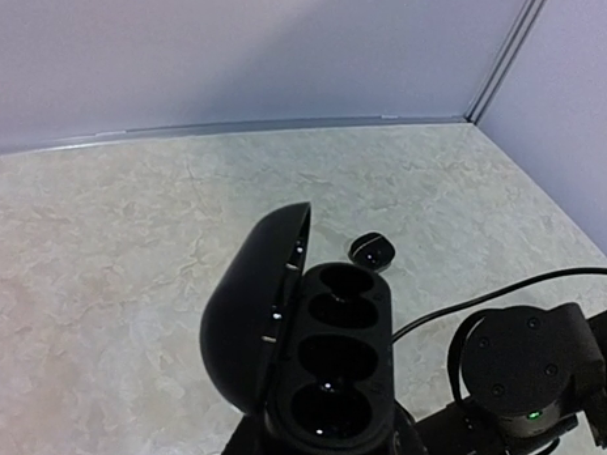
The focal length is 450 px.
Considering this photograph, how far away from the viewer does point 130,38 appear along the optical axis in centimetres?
48.1

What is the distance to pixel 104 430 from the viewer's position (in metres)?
0.304

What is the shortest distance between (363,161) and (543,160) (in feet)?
1.566

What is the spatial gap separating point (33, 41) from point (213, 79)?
25.7 centimetres

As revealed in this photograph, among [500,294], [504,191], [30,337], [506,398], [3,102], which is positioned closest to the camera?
[506,398]

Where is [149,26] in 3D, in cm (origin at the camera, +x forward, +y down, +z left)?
(48.4, -24.2, 19.1)

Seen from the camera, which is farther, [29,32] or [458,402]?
[29,32]

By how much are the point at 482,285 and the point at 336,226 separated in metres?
0.212

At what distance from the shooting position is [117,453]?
0.971ft

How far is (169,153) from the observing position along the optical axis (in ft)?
1.825

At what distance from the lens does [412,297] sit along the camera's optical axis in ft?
1.673

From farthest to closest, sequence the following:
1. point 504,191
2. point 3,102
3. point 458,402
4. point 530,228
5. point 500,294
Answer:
1. point 504,191
2. point 530,228
3. point 500,294
4. point 3,102
5. point 458,402

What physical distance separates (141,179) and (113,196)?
0.152 ft

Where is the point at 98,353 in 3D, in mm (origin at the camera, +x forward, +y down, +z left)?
(349, 111, 177)

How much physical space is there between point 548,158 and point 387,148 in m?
0.411

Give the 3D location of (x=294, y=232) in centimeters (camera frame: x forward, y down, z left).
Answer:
(10.3, 0.1, 0.2)

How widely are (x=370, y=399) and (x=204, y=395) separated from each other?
0.313 metres

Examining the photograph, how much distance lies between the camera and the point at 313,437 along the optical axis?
71 mm

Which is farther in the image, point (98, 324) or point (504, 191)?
point (504, 191)

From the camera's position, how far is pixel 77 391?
0.319 m

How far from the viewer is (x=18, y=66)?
0.428 meters

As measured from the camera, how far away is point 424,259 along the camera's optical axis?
1.842 ft

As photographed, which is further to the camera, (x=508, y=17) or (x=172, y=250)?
(x=508, y=17)
